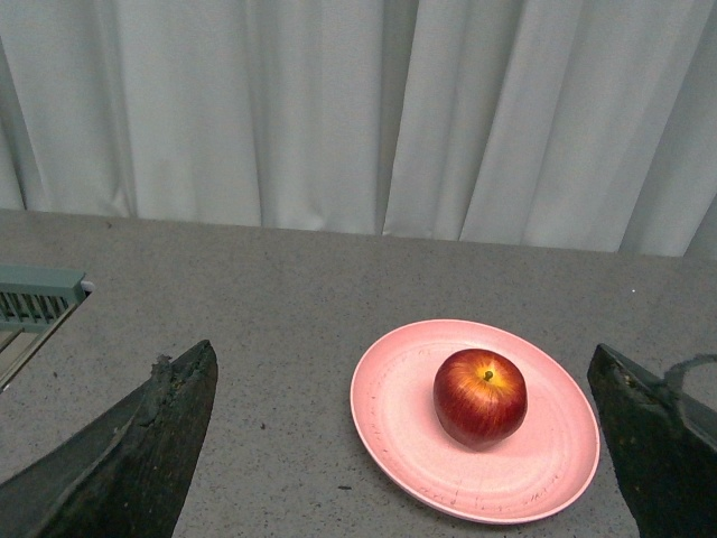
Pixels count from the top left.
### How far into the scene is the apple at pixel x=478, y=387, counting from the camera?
I'd estimate 37.0 cm.

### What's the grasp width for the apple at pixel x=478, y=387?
I'd put it at 7.7 cm.

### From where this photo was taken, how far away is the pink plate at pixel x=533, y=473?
Roughly 37.9 cm from the viewpoint.

